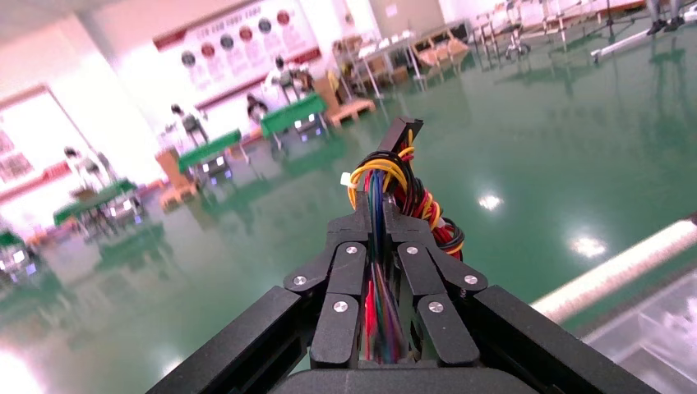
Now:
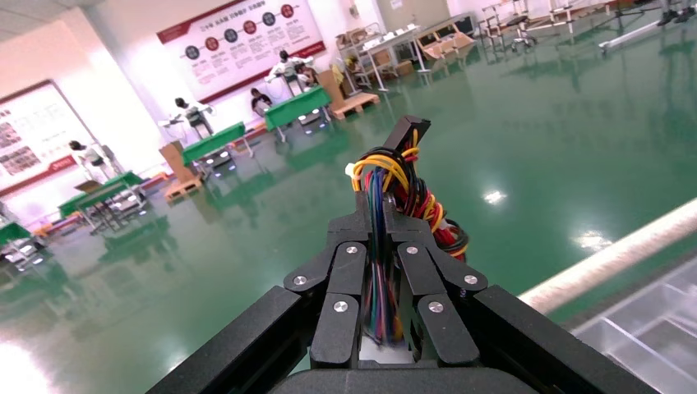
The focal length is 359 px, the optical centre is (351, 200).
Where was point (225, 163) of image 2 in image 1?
[221, 171]
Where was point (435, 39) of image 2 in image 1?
[430, 46]
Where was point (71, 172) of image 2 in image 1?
[66, 179]
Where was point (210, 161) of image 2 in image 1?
[205, 168]
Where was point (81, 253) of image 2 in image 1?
[76, 261]
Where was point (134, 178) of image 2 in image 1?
[129, 185]
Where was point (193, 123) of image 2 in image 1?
[189, 130]
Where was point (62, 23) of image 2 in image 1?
[57, 30]
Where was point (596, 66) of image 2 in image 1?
[588, 73]
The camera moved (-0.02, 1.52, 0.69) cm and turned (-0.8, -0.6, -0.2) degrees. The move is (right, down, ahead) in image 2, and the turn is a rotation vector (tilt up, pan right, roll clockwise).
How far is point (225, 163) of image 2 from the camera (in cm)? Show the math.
In image 1: (221, 171)
Lens distortion: small
Without the rotation = (221, 171) rotated by (0.8, 0.6, 0.2) degrees = (225, 166)
Parallax in y = 166 - 163 = 3 px, too small to triangulate
Estimated depth ≈ 653.3 cm
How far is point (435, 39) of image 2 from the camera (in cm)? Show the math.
In image 1: (430, 46)
Lens distortion: small
Without the rotation = (430, 46) rotated by (0.8, 0.6, 0.2) degrees = (435, 40)
Parallax in y = 40 - 39 = 1 px, too small to triangulate
Estimated depth ≈ 740.4 cm
